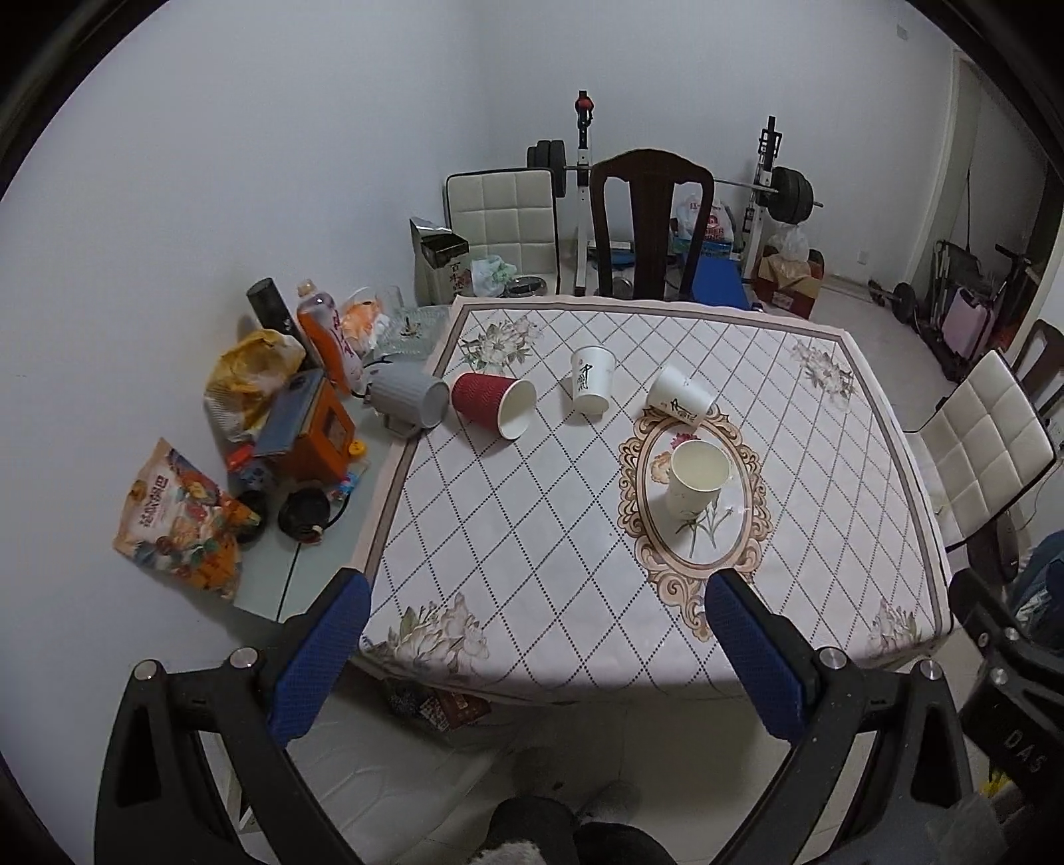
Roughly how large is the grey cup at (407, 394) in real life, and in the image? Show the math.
Actual size ≈ 11.4 cm
Edge pixels: (403, 437), (410, 364)
Size in pixels = √((410 − 403)² + (437 − 364)²) = 73 px
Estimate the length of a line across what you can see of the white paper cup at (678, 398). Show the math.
Actual size ≈ 6.0 cm
Edge pixels: (671, 415), (689, 378)
Size in pixels = √((689 − 671)² + (415 − 378)²) = 41 px
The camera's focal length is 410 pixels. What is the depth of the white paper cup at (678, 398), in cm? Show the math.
Depth = focal length × actual size / size in pixels = 410 × 6.0 / 41 = 60.0 cm
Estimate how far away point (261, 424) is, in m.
0.520
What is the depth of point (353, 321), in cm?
74.1
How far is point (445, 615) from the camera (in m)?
0.446
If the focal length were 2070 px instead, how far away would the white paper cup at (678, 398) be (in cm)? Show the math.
Depth = focal length × actual size / size in pixels = 2070 × 6.0 / 41 = 302.9 cm
